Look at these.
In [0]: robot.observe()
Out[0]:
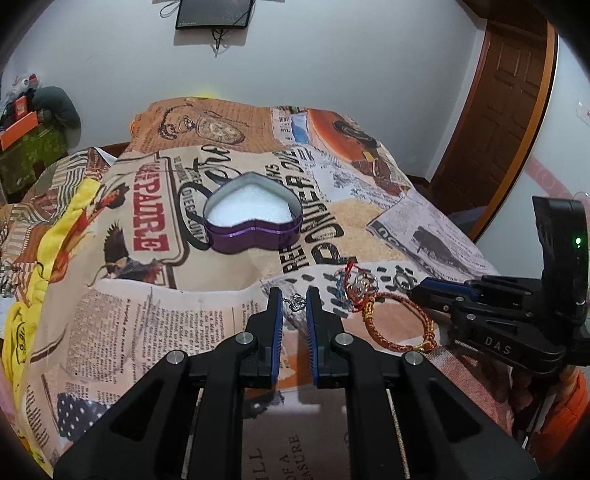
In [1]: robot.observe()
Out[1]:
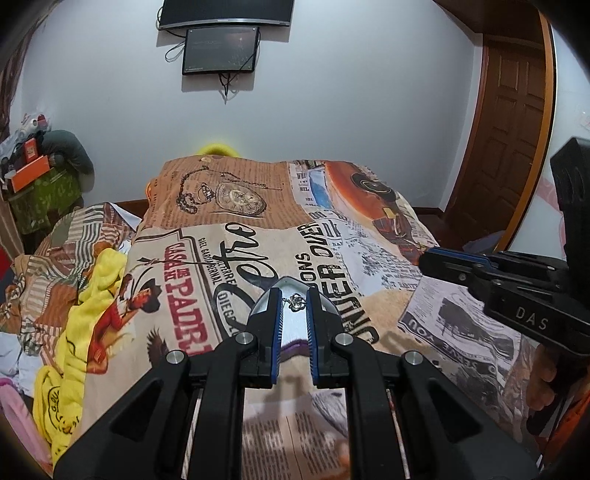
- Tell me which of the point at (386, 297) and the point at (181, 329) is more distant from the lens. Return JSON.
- {"estimate": "point at (386, 297)"}
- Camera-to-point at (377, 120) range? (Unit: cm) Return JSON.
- {"estimate_cm": 135.8}
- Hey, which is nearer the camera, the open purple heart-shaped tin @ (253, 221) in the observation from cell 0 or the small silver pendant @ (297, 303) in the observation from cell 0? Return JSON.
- {"estimate": "small silver pendant"}
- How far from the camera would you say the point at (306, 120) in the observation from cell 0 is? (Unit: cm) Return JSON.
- {"estimate_cm": 68.3}
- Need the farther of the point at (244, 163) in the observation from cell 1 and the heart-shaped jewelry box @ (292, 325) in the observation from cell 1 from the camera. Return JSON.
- {"estimate": "point at (244, 163) in the observation from cell 1"}
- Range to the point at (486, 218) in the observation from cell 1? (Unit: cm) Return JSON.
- {"estimate_cm": 142.2}
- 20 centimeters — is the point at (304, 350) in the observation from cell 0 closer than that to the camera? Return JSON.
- {"estimate": true}
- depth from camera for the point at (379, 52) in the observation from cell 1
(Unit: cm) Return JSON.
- {"estimate_cm": 104.5}
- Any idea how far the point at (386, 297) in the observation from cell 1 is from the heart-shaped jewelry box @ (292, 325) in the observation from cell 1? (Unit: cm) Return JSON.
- {"estimate_cm": 13.2}
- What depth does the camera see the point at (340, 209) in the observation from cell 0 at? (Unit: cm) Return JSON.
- {"estimate_cm": 26.7}
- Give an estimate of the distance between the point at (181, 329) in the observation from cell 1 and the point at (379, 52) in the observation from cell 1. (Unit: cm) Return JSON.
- {"estimate_cm": 170.9}
